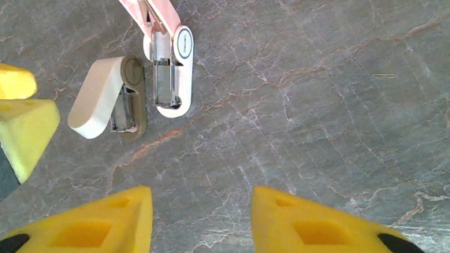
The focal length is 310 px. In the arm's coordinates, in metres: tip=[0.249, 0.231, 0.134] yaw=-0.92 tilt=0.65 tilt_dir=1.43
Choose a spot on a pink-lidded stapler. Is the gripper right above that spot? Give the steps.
Pink-lidded stapler: pixel (169, 42)
Where the gripper would land: (288, 138)
Gap right in the picture ~ -0.076 m
Gap up in the picture ~ 0.064 m
Picture right, in the arm's axes = (cos(yaw), sin(yaw)) = (cos(-0.92), sin(-0.92)) = (0.606, -0.796)
Picture up, in the arm's axes = (-sin(yaw), cos(yaw)) = (0.796, 0.606)
Move = gap right * picture right + gap up * picture up = -0.076 * (0.606, -0.796) + 0.064 * (0.796, 0.606) = (0.005, 0.099) m
New position = tip + move = (0.249, 0.231) + (0.005, 0.099) = (0.254, 0.330) m
Length of the move = sqrt(0.005**2 + 0.099**2) = 0.099 m
Lined up (within 0.02 m)? 0.099 >= 0.02, so no
